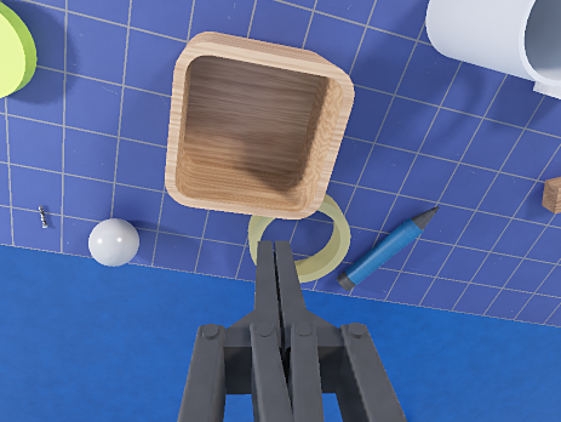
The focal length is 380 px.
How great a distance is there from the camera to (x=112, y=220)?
32.5 centimetres

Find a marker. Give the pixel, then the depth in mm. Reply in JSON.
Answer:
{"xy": [384, 250], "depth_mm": 384}

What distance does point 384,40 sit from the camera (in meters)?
0.299

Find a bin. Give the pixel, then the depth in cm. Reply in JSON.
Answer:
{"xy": [255, 126], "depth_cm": 31.6}

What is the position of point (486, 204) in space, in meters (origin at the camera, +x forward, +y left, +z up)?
(0.393, -0.203, 0.007)

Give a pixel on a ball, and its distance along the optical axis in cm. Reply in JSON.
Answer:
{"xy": [114, 241], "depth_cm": 31.2}

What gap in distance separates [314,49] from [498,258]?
0.307 metres

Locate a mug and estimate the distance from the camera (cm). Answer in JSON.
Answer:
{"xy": [560, 20], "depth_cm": 26.0}

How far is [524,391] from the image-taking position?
184.7 cm

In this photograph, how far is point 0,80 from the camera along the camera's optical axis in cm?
25.5

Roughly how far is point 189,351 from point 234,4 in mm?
1396

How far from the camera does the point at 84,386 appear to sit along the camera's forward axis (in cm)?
146.9

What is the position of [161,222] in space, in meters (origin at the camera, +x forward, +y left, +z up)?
(0.353, 0.113, -0.011)

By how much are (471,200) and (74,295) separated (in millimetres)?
1264

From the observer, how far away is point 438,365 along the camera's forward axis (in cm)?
167.5

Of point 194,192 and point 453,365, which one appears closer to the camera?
point 194,192

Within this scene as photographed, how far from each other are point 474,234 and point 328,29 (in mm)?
260

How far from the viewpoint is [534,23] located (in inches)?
11.00

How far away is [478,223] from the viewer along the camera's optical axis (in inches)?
15.90

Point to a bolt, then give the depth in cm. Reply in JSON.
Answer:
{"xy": [43, 216], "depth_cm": 32.9}
